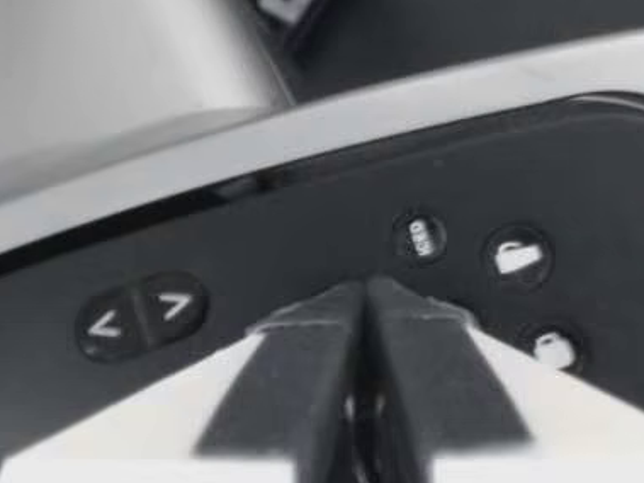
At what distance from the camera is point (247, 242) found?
156mm

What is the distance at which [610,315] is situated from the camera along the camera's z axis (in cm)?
16.3

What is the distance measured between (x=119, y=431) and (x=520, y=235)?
0.10 m

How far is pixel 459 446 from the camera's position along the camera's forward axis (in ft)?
0.23

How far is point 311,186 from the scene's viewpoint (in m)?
0.16

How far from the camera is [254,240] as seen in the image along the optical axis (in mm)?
156

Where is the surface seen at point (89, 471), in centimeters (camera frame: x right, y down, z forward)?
(-1.4, 1.4, 6.8)

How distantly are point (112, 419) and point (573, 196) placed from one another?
104 mm

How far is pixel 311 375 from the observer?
0.09 meters

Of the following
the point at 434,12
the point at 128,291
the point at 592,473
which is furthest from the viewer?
the point at 434,12

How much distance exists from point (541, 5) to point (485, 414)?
0.42 metres

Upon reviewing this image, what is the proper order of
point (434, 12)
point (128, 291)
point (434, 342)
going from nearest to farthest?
point (434, 342)
point (128, 291)
point (434, 12)

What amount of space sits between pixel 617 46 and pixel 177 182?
71mm

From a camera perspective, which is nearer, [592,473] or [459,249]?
[592,473]

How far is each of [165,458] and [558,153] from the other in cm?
11.0

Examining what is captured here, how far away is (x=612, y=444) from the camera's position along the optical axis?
7.1 cm

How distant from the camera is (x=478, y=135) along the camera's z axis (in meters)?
0.17

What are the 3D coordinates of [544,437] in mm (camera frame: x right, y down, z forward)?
(15, 13, 72)

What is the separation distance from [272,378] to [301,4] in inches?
17.06

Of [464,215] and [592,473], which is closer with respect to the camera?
[592,473]

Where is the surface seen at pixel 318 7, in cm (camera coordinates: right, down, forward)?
(-0.1, -10.7, 49.9)

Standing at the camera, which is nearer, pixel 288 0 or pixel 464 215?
pixel 464 215

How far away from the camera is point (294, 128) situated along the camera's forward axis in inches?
6.33
